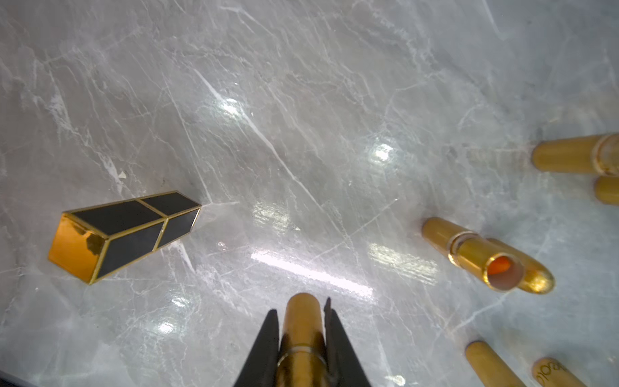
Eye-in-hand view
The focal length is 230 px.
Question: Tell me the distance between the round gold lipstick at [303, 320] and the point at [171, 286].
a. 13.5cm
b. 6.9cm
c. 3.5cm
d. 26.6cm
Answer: a.

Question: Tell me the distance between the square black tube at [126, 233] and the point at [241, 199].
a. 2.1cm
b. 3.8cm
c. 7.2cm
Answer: c.

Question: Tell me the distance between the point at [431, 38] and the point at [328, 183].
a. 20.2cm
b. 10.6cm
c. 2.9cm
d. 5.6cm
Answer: b.

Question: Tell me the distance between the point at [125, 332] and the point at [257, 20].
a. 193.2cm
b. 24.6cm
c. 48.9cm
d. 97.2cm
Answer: b.

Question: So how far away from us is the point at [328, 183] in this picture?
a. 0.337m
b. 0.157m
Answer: b.

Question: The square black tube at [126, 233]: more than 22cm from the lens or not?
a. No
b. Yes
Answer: a.

